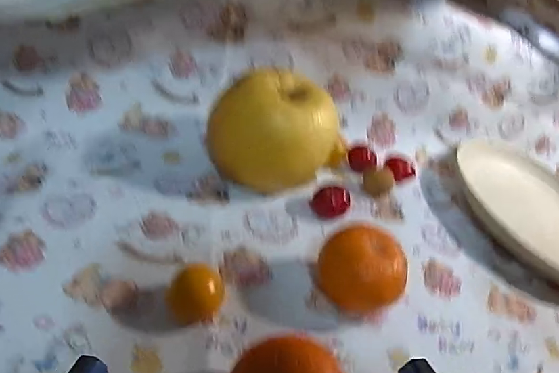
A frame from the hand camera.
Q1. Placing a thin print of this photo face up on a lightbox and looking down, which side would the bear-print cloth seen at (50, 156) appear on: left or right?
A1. left

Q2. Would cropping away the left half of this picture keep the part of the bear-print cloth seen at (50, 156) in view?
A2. no

